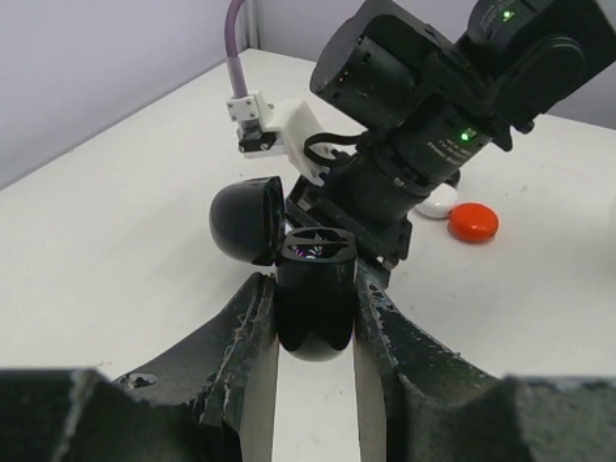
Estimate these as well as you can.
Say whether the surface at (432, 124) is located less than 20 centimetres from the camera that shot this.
No.

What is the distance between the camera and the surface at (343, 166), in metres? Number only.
0.367

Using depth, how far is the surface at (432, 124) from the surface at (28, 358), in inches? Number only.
14.5

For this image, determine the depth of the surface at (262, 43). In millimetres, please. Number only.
956

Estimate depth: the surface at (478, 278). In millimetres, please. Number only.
480

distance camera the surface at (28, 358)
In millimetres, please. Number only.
423

